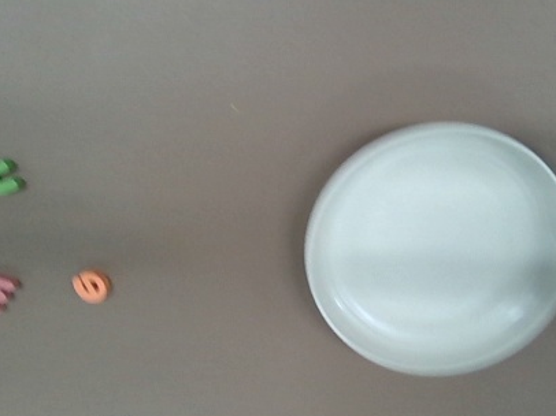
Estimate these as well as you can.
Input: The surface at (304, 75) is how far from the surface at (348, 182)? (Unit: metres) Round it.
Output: 0.08 m
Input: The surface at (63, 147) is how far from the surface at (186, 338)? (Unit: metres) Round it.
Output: 0.18 m
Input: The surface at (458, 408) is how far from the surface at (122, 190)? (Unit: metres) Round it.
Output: 0.33 m
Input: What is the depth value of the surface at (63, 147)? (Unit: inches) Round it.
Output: 16 in
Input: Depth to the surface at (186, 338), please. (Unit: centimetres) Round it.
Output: 45 cm
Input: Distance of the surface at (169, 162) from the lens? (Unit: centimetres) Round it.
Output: 41 cm
